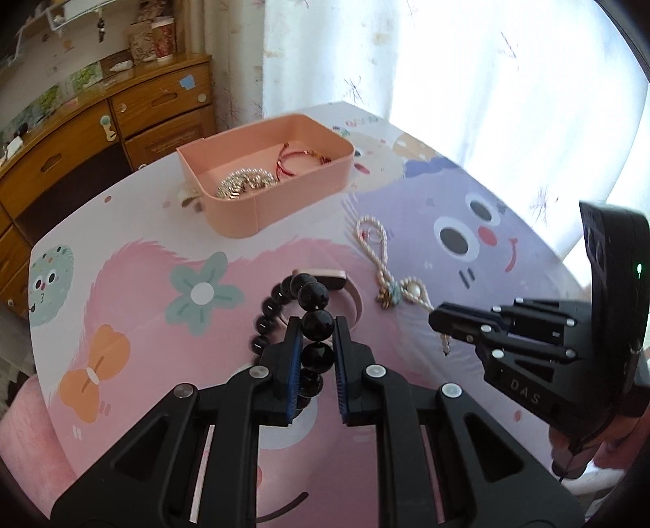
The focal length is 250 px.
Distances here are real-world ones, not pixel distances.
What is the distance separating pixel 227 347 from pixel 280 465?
0.10 meters

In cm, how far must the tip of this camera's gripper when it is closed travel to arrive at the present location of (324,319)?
2.2

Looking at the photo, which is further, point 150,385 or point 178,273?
point 178,273

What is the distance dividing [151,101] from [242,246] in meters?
0.70

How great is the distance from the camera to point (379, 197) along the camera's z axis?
29.2 centimetres

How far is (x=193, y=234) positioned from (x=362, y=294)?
17.5 cm

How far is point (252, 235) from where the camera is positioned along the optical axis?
238mm

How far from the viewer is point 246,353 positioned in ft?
0.57

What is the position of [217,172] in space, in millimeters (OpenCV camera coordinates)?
(-128, -106, 287)

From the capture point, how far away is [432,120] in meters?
0.37

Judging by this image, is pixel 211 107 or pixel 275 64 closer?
pixel 275 64

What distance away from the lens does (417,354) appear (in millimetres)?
186

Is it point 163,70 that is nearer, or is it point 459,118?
point 459,118

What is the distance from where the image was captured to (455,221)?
28.7 cm

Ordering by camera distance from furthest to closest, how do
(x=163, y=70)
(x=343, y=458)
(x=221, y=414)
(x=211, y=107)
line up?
(x=211, y=107), (x=163, y=70), (x=343, y=458), (x=221, y=414)

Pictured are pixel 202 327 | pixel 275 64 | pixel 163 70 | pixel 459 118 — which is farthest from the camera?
pixel 163 70

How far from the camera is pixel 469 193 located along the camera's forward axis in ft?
1.09

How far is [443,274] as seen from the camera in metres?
0.24

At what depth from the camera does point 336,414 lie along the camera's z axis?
15.5 cm

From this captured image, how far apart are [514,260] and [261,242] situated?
1.063 feet

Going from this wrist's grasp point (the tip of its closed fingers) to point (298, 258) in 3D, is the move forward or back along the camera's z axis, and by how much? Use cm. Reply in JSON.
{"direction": "forward", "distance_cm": 9.9}

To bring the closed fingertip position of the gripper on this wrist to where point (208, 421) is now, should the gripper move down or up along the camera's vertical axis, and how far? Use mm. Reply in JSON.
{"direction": "down", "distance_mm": 19}

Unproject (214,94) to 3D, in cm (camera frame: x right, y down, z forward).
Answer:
(-37.4, -57.5, 70.0)

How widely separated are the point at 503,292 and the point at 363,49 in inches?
18.87

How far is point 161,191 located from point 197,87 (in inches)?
24.06

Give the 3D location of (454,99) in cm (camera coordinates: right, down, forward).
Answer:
(21.8, -25.1, 30.1)

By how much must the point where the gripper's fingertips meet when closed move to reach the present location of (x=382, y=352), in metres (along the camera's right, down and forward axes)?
(0.051, 0.044, 0.055)
